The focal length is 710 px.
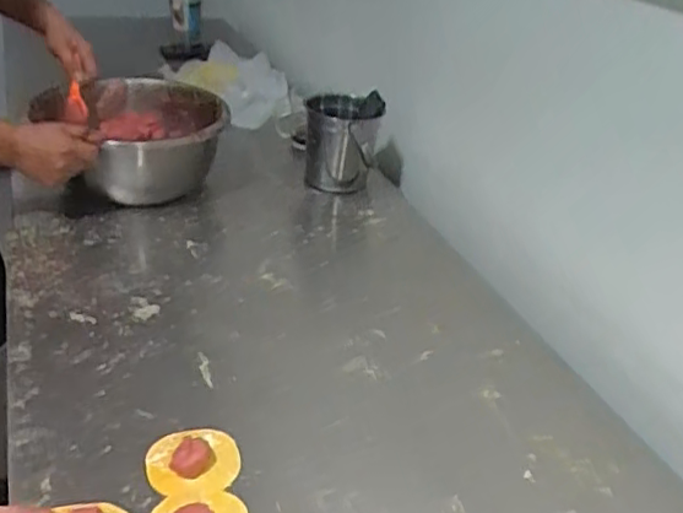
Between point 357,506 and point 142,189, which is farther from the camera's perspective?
point 142,189

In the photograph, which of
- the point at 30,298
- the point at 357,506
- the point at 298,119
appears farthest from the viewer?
the point at 298,119

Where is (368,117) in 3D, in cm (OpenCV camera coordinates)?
(3.8, -19.8, 100.9)

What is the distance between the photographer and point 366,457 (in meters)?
0.666

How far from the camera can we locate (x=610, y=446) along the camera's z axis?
70.1 centimetres

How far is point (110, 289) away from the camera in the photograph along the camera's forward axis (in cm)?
83.7

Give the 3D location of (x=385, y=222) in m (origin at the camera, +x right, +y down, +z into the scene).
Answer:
(0.065, -0.050, 1.044)

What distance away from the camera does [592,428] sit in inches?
28.34

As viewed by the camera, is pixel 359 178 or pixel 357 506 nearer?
pixel 357 506

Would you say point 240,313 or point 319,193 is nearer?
point 240,313

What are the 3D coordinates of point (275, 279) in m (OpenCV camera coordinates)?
(-0.083, 0.028, 0.888)

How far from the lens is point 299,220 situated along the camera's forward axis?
0.963 meters

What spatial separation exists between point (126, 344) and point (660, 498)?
21.54 inches

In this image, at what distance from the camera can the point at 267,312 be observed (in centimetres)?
84.1

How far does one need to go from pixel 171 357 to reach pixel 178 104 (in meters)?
0.382

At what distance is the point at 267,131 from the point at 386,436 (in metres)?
0.626

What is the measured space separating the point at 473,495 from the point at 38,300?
51.7 centimetres

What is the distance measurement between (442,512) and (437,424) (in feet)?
0.362

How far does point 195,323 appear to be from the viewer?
796 millimetres

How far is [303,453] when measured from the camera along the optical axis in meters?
0.659

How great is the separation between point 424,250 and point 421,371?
244 mm

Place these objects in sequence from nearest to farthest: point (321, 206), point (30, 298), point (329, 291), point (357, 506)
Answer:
point (357, 506), point (30, 298), point (329, 291), point (321, 206)

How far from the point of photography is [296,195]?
1006 millimetres
